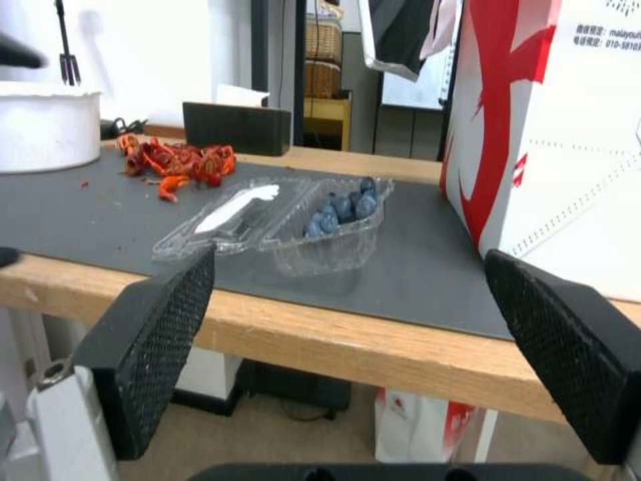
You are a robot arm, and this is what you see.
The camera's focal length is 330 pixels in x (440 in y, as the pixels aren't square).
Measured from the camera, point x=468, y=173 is 15 in away.
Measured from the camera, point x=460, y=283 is 11 in away.
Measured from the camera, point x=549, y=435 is 46 in away.
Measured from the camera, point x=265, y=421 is 45 in away.
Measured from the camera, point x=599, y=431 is 3 in away.
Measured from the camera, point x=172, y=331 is 3 in away.
